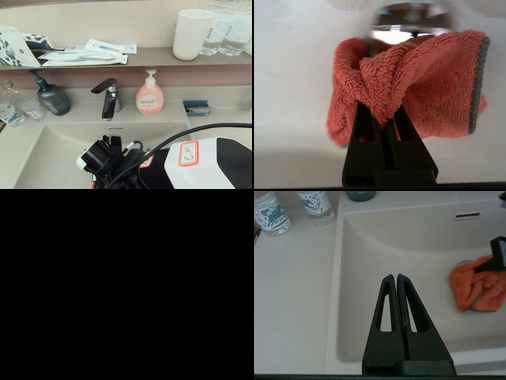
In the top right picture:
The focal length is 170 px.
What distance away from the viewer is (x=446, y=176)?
19.0 cm

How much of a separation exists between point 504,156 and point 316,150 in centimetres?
20.4

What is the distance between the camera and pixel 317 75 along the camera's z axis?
192 mm

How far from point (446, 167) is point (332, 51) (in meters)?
0.17

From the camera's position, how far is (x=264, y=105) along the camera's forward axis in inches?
8.04

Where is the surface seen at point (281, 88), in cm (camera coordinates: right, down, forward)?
(-12.5, -0.7, 20.1)

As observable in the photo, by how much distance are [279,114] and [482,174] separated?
23.8 centimetres

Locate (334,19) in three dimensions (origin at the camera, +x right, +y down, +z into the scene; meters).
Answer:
(-0.047, -0.077, 0.169)

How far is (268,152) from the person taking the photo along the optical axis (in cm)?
20.3

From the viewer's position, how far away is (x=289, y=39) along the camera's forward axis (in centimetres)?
18.3

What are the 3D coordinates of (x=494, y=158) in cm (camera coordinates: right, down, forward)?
(10.9, 6.1, 17.1)

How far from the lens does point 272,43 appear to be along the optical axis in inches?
7.35

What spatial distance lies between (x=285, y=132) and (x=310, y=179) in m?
0.07

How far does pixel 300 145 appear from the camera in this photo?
20.6 centimetres

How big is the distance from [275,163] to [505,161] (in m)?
0.26

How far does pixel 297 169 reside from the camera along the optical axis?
0.676 ft

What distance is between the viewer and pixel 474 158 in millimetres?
176

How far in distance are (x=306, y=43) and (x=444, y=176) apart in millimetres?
213
